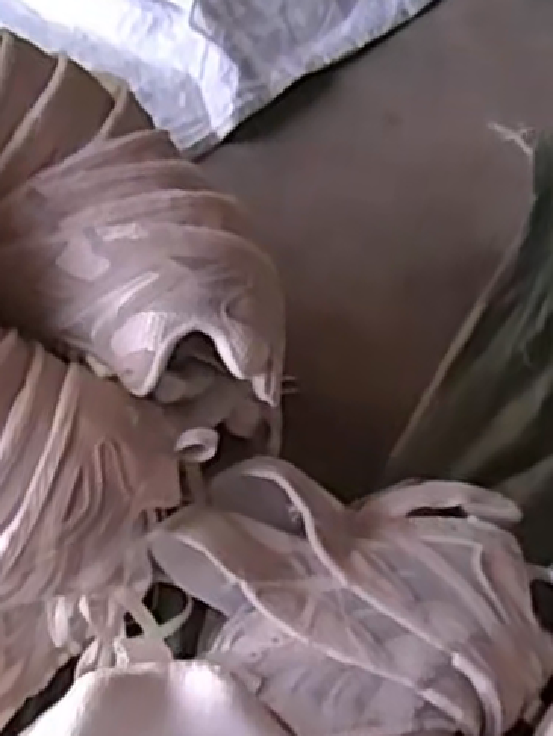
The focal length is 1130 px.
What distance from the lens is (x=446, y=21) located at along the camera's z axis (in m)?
1.203

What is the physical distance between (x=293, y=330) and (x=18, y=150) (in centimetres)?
32.9

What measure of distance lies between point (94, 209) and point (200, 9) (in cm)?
56.6

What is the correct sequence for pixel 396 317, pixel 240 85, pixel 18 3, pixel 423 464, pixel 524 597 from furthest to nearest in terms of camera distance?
pixel 18 3 > pixel 240 85 > pixel 396 317 > pixel 423 464 > pixel 524 597

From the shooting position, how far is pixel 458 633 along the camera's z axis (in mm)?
653

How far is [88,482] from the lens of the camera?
60.4 centimetres

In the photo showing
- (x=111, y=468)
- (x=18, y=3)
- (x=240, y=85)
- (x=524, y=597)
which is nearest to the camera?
(x=111, y=468)

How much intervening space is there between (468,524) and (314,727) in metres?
0.160

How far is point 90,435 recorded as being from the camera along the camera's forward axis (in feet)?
2.017

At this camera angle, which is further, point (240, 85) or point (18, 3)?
point (18, 3)

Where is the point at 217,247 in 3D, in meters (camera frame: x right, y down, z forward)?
(-0.034, -0.069, 0.647)

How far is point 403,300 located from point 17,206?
389 mm

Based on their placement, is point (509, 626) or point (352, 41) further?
point (352, 41)

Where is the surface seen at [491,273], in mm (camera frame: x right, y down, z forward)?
(182, -81, 972)

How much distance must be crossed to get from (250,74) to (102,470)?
0.615 meters

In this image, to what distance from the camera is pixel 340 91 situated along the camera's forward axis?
1138 millimetres

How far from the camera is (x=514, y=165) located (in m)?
1.065

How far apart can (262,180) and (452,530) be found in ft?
1.291

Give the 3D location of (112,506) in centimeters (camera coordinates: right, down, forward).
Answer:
(-8.7, 7.3, 60.7)

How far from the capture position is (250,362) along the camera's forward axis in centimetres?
64.8

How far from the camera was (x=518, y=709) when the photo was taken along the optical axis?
2.225ft

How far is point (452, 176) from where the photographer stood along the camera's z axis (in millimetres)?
1050

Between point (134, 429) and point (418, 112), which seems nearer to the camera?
point (134, 429)
